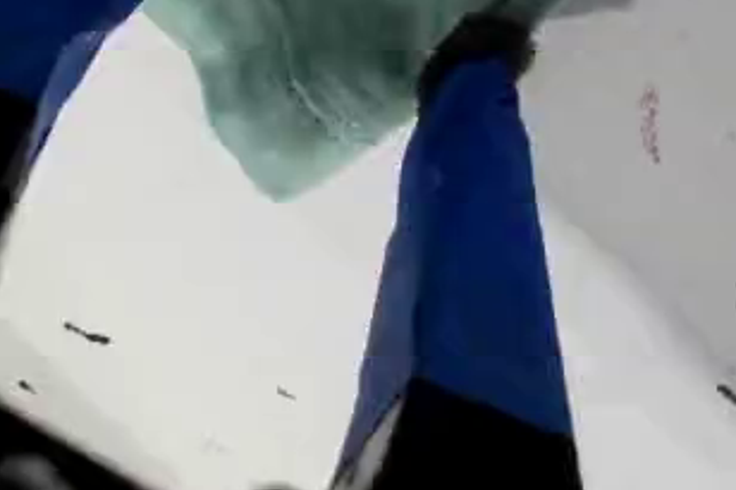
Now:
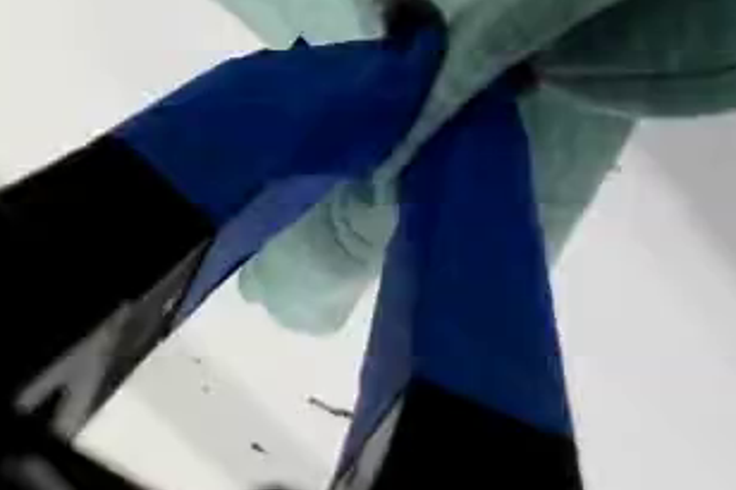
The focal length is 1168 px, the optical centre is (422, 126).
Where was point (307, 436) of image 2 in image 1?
[74, 371]
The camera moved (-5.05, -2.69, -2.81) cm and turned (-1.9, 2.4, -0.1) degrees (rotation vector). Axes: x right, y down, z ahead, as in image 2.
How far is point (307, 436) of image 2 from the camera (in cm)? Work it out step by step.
Match in image 1: (74, 371)
Lens distortion: small
Corrected for the turn = (74, 371) rotated by (1.9, -2.4, 0.1) degrees = (22, 333)
Disparity in x = 22 − 307 = -285 px
Pixels from centre = 22 − 422 = -400 px
Depth = (focal length × move right − pixels from centre × move ahead) / disparity = (1168 × (-5.05) − (-400) × (-2.81)) / (-285) = (-5898.4 − 1124) / (-285) = -7022.4 / (-285) = 24.6 cm
